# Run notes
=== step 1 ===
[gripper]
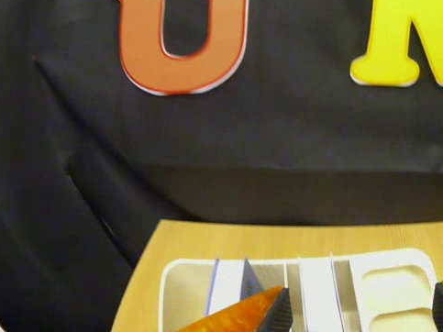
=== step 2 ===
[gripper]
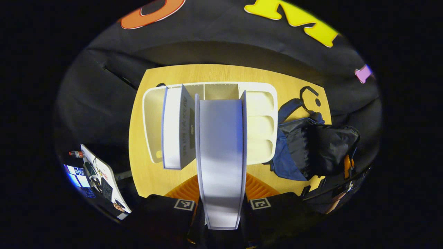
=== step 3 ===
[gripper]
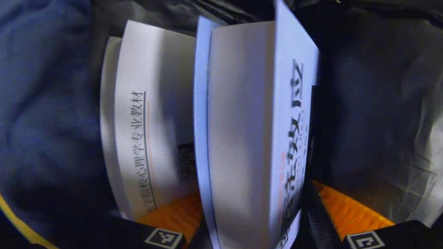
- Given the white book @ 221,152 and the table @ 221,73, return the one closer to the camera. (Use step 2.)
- The white book
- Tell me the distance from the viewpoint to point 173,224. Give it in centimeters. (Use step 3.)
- About 8.7 centimetres
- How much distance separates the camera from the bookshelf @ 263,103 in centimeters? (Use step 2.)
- About 24.2 centimetres
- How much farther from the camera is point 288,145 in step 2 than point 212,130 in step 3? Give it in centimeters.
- 29.6 centimetres
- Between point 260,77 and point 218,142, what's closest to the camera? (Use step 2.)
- Point 218,142
